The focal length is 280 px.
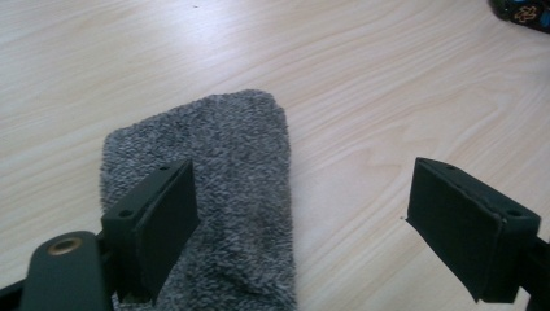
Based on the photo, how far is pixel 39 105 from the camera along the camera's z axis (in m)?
0.20

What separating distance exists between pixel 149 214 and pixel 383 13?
306mm

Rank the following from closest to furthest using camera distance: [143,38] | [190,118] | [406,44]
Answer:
1. [190,118]
2. [143,38]
3. [406,44]

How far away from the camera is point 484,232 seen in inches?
2.65

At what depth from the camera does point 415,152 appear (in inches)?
8.02

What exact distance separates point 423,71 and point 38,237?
0.30 m

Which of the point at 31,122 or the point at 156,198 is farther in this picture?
the point at 31,122

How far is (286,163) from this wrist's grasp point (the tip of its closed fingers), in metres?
0.04

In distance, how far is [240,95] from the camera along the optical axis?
15.6cm

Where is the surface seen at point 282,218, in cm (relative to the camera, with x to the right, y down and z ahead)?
(0.4, 3.2, 14.5)

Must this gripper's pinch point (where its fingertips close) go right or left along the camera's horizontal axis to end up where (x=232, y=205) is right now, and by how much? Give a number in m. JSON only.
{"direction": "left", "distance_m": 0.028}

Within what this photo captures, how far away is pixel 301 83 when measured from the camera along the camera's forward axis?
0.23 m

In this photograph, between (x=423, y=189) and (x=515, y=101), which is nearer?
(x=423, y=189)

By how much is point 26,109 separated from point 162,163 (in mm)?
132

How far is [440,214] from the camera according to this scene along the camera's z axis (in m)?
0.08

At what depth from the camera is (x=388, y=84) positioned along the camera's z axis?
0.775 feet

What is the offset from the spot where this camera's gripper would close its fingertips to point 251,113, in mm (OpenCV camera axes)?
(-23, -30, 38)

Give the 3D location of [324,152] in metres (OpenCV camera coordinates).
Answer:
(0.035, -0.002, 0.198)

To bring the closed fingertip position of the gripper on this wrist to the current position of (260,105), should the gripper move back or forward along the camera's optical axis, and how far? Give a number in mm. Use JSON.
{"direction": "forward", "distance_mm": 43}

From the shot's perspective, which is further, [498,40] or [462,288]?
[498,40]

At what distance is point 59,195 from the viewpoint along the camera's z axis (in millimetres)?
168

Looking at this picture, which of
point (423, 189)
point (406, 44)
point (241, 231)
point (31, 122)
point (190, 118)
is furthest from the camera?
point (406, 44)

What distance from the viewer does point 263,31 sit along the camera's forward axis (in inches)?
10.15

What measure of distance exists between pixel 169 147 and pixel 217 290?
77 mm

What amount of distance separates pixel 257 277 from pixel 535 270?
8.7 cm

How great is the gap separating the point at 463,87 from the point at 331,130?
13.2cm

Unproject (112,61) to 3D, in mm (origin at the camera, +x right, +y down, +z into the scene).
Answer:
(-131, -76, 225)
